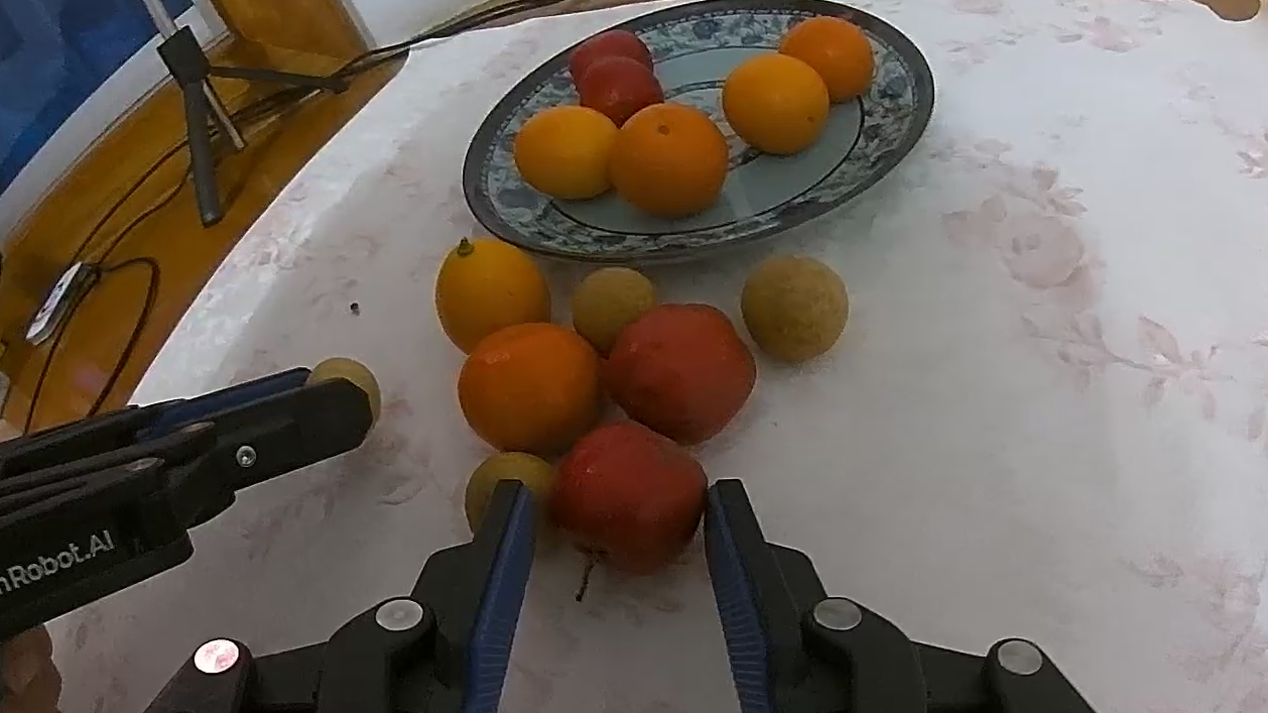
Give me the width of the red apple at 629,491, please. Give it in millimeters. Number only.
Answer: 29
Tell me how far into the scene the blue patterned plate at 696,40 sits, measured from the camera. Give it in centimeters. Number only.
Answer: 26.0
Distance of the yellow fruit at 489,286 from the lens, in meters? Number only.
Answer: 0.157
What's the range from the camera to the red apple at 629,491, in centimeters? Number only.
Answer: 11.2
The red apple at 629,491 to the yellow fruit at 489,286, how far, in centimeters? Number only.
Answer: 7.1
